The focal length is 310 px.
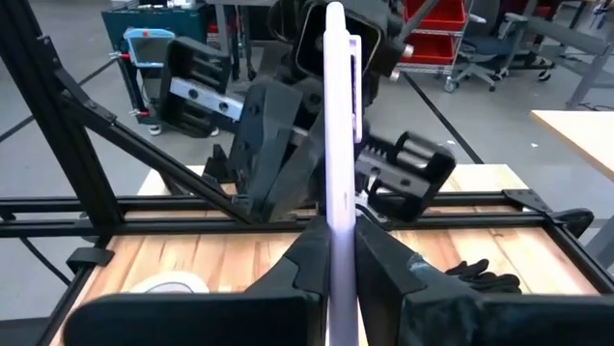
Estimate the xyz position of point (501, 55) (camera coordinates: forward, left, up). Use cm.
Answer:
(339.0, -212.8, 128.5)

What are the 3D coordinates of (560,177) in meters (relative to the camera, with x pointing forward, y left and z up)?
(2.090, -1.716, -0.029)

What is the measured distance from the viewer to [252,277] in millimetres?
442

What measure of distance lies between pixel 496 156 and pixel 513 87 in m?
1.58

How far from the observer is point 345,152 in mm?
98

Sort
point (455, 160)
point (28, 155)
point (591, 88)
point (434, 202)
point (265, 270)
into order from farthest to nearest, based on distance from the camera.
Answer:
1. point (591, 88)
2. point (28, 155)
3. point (434, 202)
4. point (265, 270)
5. point (455, 160)

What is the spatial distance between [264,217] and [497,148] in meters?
2.69

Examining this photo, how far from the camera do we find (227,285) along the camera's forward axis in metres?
0.43

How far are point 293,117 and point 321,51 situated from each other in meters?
0.05

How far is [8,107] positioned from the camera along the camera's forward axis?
261.6cm

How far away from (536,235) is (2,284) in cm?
193.2

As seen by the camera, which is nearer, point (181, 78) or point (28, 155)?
point (181, 78)

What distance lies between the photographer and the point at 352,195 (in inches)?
3.85

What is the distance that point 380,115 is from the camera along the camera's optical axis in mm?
2759

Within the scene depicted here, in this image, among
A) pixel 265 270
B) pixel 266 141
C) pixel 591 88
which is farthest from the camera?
pixel 591 88

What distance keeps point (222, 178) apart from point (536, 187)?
7.144ft

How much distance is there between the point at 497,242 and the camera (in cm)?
50.4

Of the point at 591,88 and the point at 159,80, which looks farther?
the point at 591,88

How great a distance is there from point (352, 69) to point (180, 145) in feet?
7.57

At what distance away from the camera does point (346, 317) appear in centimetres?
9.0

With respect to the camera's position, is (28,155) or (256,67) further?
(256,67)

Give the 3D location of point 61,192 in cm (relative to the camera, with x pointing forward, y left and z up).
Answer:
(181.3, 143.9, -11.5)

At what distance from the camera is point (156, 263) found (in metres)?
0.46
